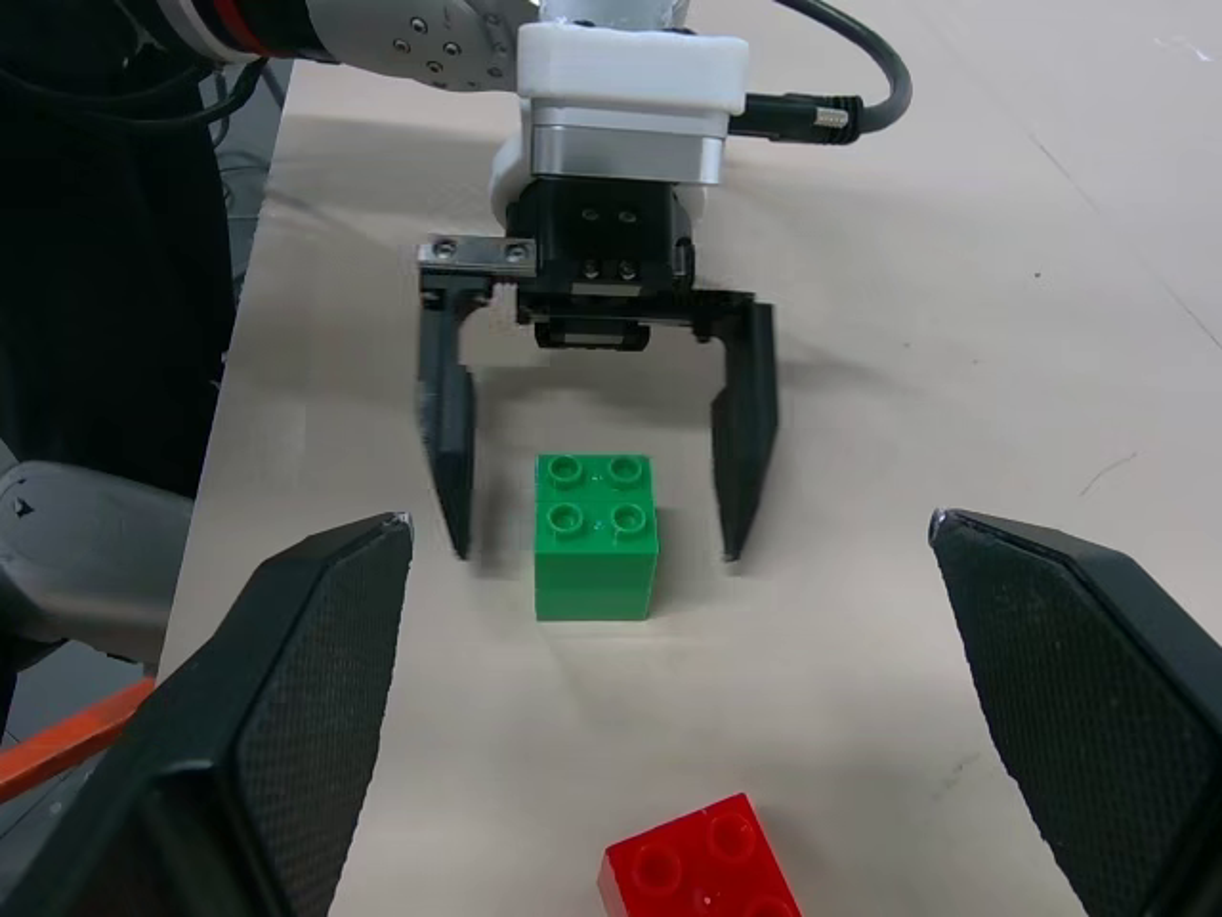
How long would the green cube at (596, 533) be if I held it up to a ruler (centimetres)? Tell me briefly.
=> close to 4.5 cm
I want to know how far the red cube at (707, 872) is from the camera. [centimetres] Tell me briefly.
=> The red cube at (707, 872) sits about 14.0 cm away.
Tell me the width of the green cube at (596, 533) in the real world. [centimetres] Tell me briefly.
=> The green cube at (596, 533): about 3.0 cm.
